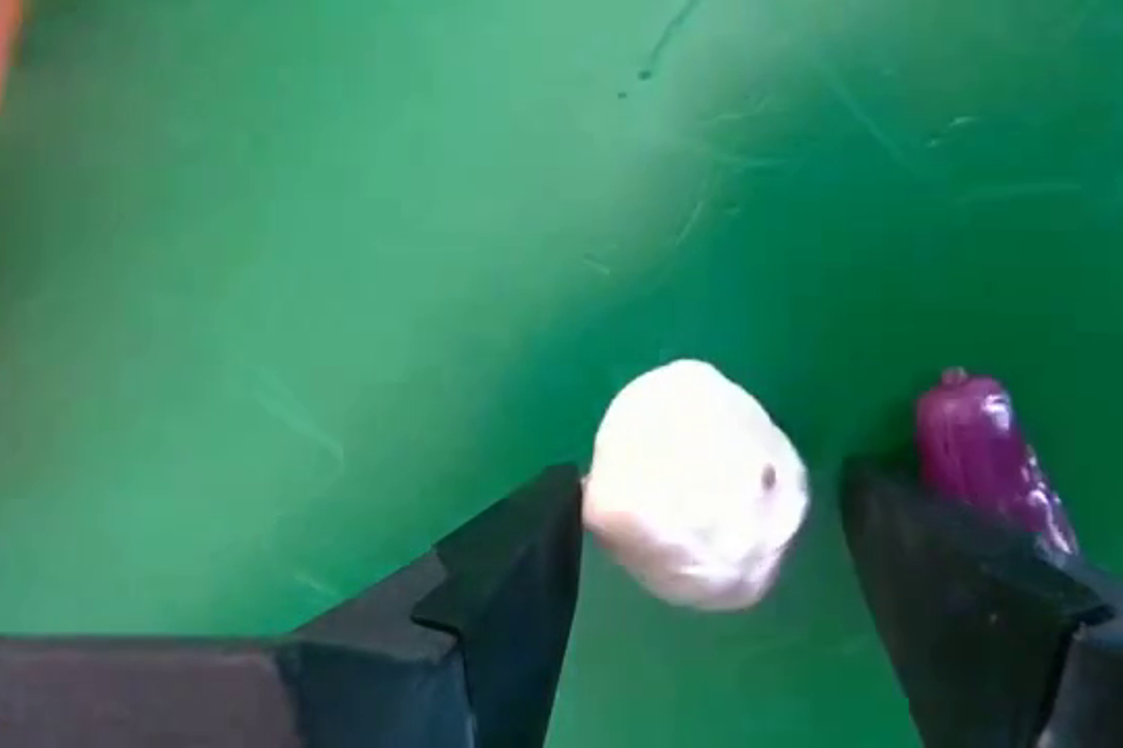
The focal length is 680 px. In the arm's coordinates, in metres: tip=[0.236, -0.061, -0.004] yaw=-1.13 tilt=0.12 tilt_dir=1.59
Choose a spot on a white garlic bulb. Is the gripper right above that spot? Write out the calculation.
White garlic bulb: pixel (695, 483)
Going straight down, the gripper lands at: (710, 497)
Error right in the picture: about -0.002 m
Error up in the picture: about 0.008 m
Picture right, in the arm's axes = (cos(yaw), sin(yaw)) = (cos(-1.13), sin(-1.13)) = (0.427, -0.904)
Picture up, in the arm's axes = (-sin(yaw), cos(yaw)) = (0.904, 0.427)
Move = error right * picture right + error up * picture up = -0.002 * (0.427, -0.904) + 0.008 * (0.904, 0.427) = (0.006, 0.005) m
New position = tip + move = (0.236, -0.061) + (0.006, 0.005) = (0.242, -0.056) m
Length of the move = sqrt(0.006^2 + 0.005^2) = 0.008 m
Lined up (within 0.02 m)? 0.008 < 0.02, so yes
